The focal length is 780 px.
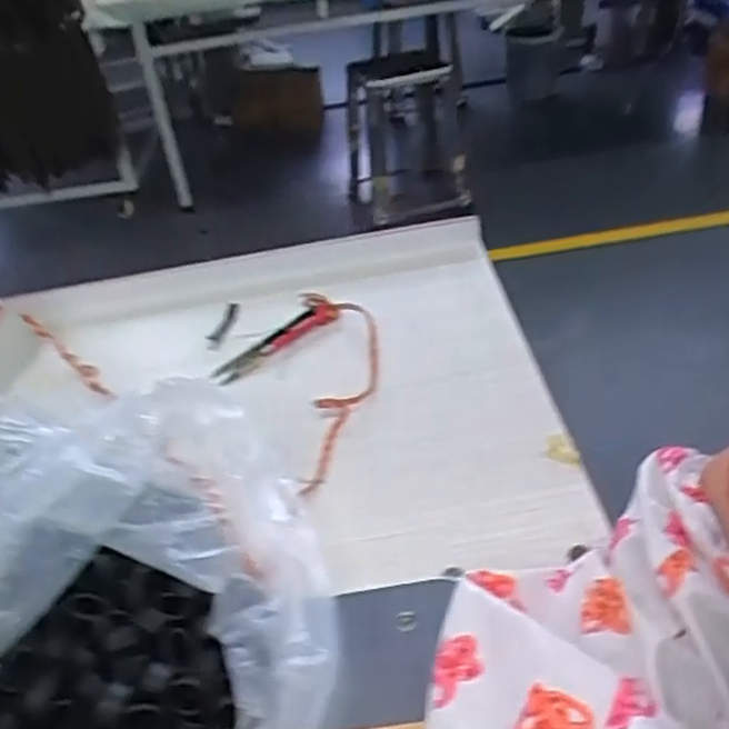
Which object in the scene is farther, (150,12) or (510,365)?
(150,12)

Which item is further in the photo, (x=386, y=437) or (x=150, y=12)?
(x=150, y=12)

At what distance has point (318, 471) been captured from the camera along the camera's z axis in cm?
49.1

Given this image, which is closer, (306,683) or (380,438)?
(306,683)

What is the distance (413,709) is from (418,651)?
27 millimetres

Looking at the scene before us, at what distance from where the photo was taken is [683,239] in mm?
2495

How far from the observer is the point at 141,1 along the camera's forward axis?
227.1 centimetres

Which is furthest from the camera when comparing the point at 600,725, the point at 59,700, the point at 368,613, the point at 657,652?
the point at 368,613

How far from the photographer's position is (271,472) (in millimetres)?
471

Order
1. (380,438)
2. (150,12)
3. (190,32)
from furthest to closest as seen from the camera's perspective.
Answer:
(190,32)
(150,12)
(380,438)

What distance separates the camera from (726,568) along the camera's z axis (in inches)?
12.13

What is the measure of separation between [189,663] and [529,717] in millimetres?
166

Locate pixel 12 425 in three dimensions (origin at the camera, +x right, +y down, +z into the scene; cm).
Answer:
(-18.6, 3.2, 41.1)

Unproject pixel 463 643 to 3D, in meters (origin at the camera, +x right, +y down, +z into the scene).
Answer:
(0.040, 0.111, 0.309)

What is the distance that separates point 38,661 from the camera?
35.8 cm

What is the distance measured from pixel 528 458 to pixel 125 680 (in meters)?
0.261

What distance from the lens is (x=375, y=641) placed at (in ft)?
1.263

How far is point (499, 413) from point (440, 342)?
91 mm

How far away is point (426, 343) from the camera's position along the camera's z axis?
58.4 centimetres

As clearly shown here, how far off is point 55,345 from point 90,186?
7.219 feet

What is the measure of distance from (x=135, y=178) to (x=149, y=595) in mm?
2458

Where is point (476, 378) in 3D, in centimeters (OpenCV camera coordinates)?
(7.9, 1.0, 54.8)

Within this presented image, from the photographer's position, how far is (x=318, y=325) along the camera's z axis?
0.612 metres
